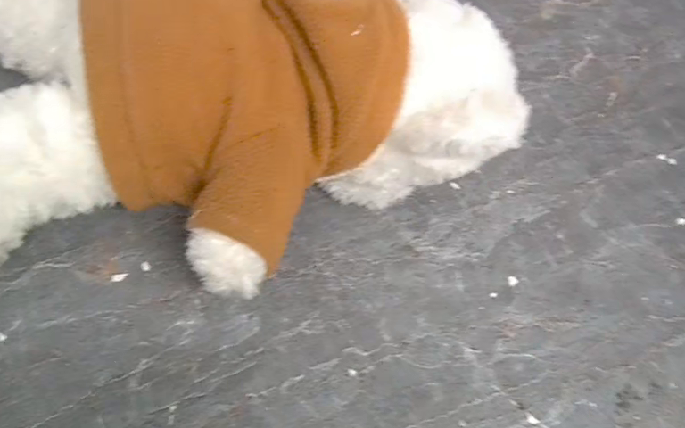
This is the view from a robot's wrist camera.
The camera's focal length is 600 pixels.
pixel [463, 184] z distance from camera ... 38.3 centimeters.
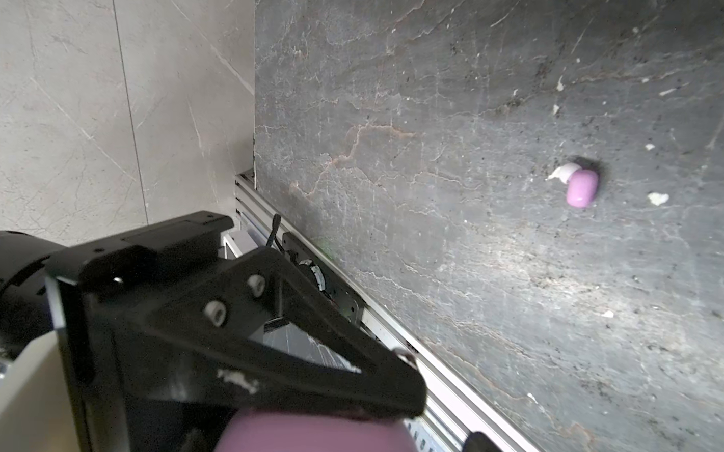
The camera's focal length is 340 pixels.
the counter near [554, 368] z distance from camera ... 26.1 centimeters.
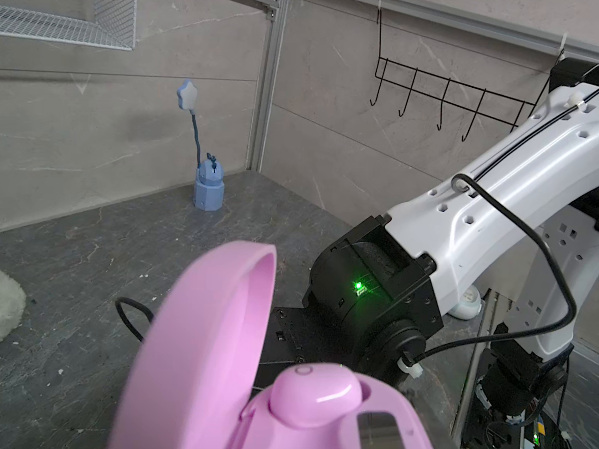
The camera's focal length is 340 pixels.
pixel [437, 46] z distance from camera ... 67.5 centimeters.
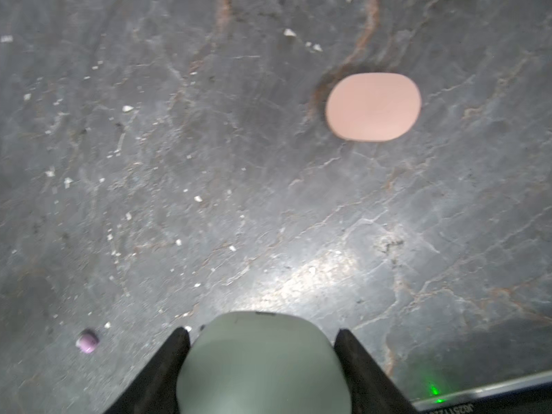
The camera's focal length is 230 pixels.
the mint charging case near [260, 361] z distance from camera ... 7.4 centimeters.
